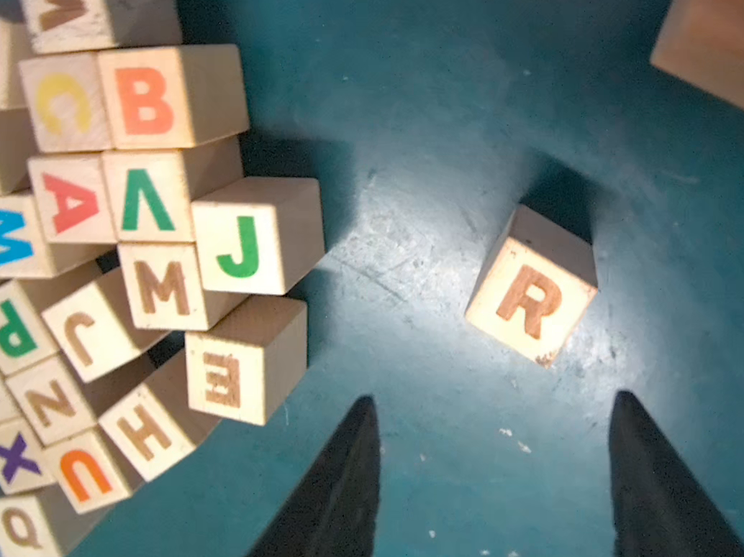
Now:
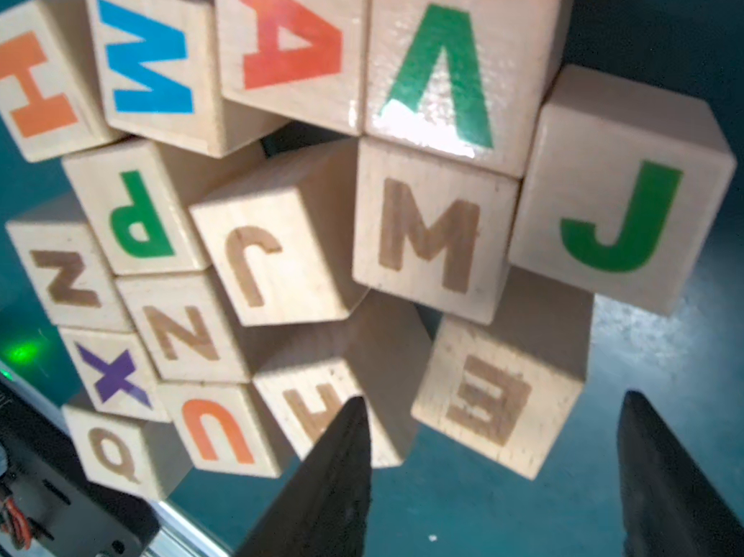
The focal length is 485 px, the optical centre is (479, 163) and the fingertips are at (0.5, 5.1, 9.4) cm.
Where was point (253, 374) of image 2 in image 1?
[98, 417]
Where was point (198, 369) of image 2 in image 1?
[64, 427]
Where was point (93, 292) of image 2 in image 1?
out of view
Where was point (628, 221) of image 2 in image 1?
[243, 248]
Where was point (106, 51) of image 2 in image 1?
out of view
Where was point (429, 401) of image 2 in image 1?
[194, 393]
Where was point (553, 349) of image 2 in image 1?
[251, 334]
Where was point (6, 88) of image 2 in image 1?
out of view
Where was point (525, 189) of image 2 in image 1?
[197, 246]
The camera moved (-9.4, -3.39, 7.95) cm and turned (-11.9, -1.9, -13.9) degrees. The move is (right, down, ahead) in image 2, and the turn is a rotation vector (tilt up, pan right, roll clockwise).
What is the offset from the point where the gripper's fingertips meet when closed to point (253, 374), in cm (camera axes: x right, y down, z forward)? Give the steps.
Match in image 1: (98, 417)
Lens distortion: small
Corrected for the turn = (98, 417) rotated by (11.9, 1.9, 13.9) degrees = (112, 211)
Parallax in y = 211 - 374 = -163 px
Pixels from centre = 211 - 163 = 48 px
Depth = (focal length × move down - pixels from centre × move ahead) / parallax = (485 × (-3.39) - 48 × 7.95) / (-163) = (-1644.15 - 381.6) / (-163) = -2025.75 / (-163) = 12.4 cm
Right of the camera ≈ -5.8 cm
Down from the camera ≈ 5.1 cm
Offset = (right, down, depth) - fingertips = (-5.8, 5.1, 12.4) - (0.5, 5.1, 9.4) = (-6.3, 0.0, 3.0) cm
Would the fingertips close on that exact spot? no
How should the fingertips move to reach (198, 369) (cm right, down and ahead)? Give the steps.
Match in image 1: (64, 427)
Lens distortion: small
Corrected for the turn = (64, 427) rotated by (11.9, 1.9, 13.9) degrees = (81, 211)
Parallax in y = 211 - 369 = -158 px
Pixels from centre = 211 - 163 = 48 px
Depth = (focal length × move down - pixels from centre × move ahead) / parallax = (485 × (-3.39) - 48 × 7.95) / (-158) = (-1644.15 - 381.6) / (-158) = -2025.75 / (-158) = 12.8 cm
Right of the camera ≈ -7.4 cm
Down from the camera ≈ 5.1 cm
Offset = (right, down, depth) - fingertips = (-7.4, 5.1, 12.8) - (0.5, 5.1, 9.4) = (-7.9, 0.0, 3.4) cm
Would the fingertips close on that exact spot? no
